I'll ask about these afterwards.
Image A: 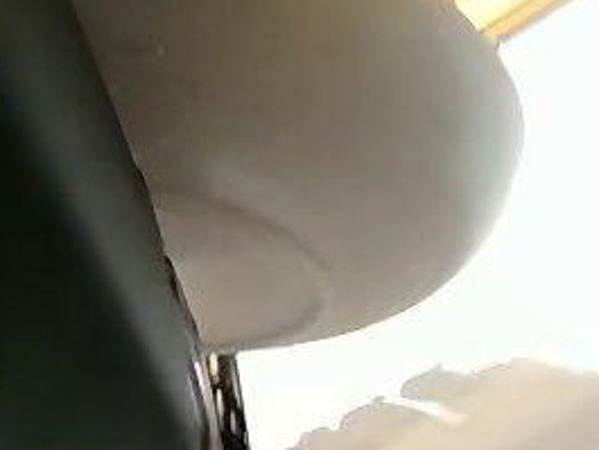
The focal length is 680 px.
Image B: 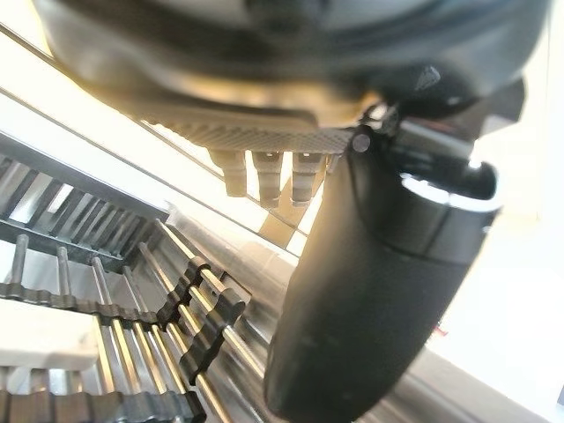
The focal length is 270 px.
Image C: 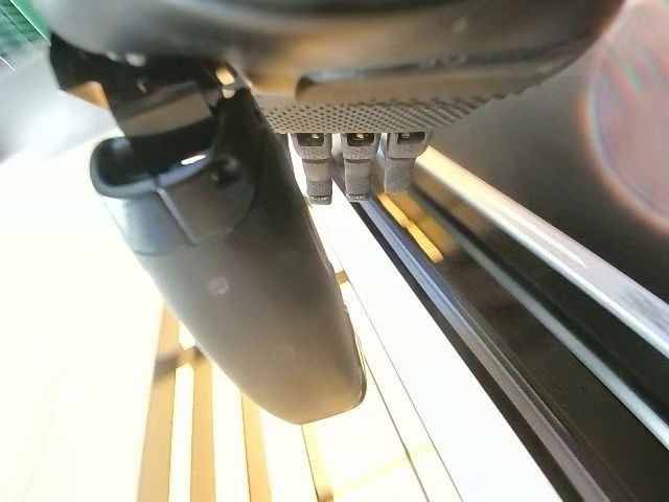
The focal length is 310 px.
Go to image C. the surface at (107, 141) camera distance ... 6.0 centimetres
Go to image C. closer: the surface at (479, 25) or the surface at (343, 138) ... the surface at (479, 25)
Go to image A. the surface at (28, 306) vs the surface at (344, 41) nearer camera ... the surface at (28, 306)
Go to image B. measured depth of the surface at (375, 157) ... 6.1 centimetres
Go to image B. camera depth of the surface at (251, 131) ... 7.4 centimetres
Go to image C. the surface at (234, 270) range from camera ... 6.1 centimetres
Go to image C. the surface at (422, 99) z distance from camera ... 6.3 centimetres
